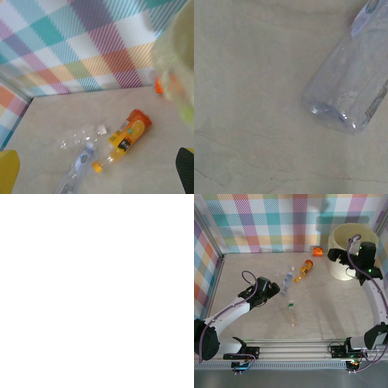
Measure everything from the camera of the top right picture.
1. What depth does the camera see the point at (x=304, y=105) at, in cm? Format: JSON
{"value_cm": 24}
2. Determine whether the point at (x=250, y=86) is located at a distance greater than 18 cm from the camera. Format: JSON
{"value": true}
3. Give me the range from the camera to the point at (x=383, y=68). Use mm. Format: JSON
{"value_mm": 213}
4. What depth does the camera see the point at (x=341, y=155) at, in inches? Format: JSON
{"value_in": 10}
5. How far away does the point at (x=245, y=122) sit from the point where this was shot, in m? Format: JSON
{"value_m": 0.22}
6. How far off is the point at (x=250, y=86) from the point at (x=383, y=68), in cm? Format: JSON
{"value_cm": 10}
